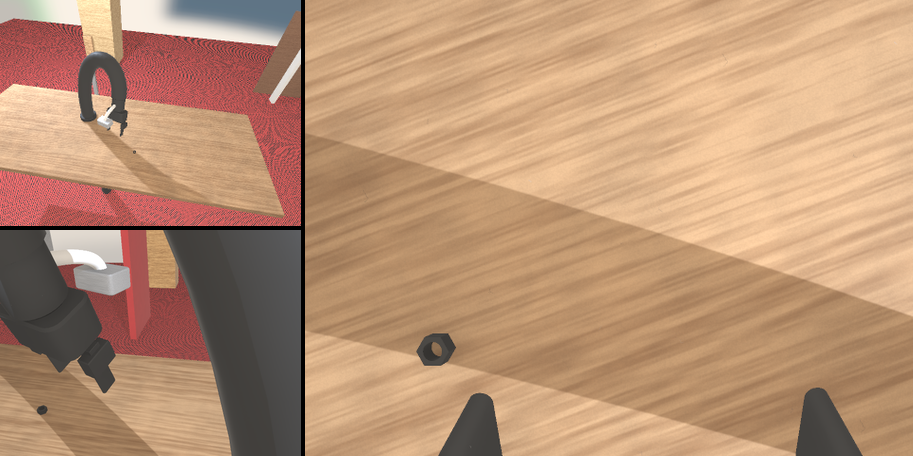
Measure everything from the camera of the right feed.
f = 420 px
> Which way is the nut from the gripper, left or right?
left
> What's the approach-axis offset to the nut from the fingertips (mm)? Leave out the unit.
87
